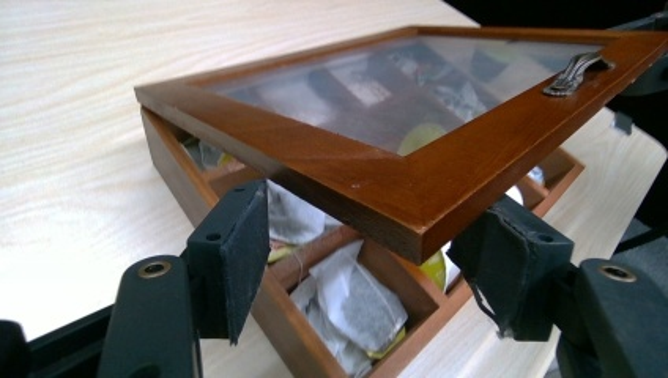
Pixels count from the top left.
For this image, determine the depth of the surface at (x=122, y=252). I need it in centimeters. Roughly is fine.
Roughly 19 cm.
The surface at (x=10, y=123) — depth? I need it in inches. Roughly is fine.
Roughly 9 in.
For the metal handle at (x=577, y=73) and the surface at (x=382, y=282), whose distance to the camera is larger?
The surface at (x=382, y=282).
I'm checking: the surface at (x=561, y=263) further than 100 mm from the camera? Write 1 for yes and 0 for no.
0
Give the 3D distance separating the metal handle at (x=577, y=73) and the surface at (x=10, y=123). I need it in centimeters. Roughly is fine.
Roughly 33 cm.
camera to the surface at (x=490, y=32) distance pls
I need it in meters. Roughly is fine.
Roughly 0.29 m.
